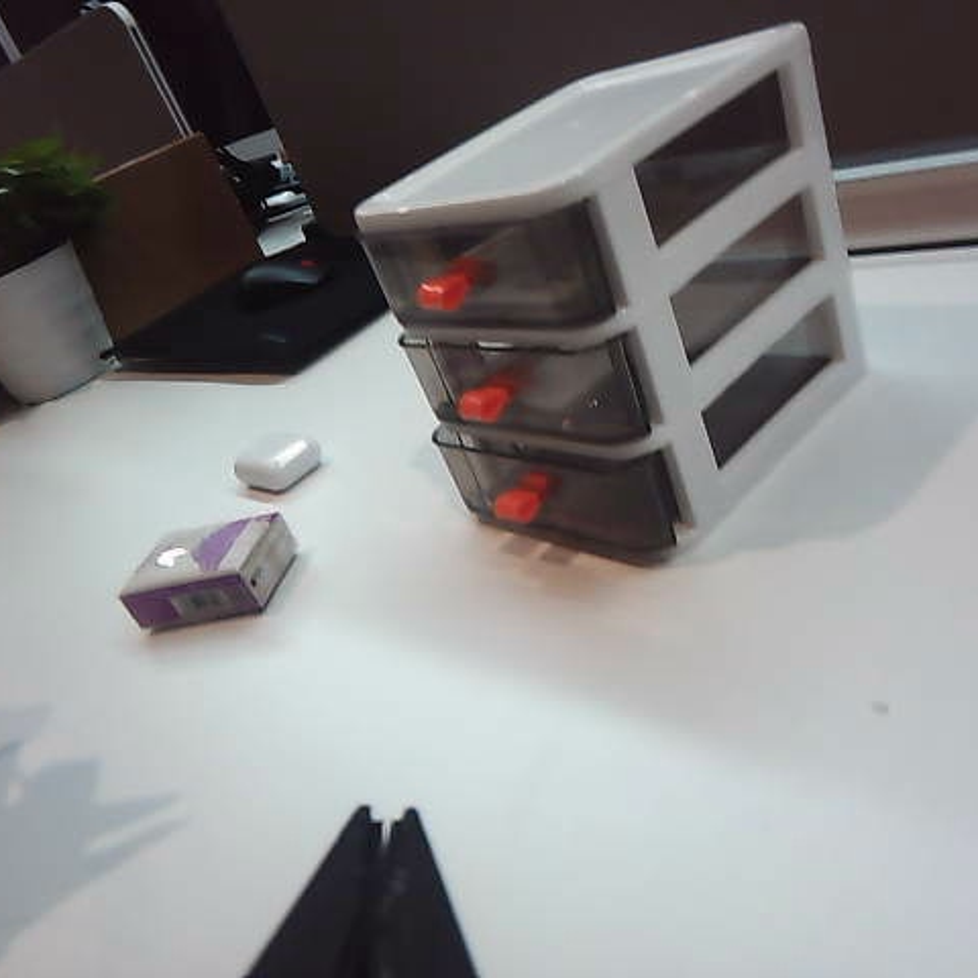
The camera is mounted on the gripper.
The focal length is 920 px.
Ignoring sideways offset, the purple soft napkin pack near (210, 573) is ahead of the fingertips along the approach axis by 12 in.
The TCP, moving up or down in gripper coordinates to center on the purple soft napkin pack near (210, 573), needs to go 8 in down.
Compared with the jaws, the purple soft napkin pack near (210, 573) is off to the left.
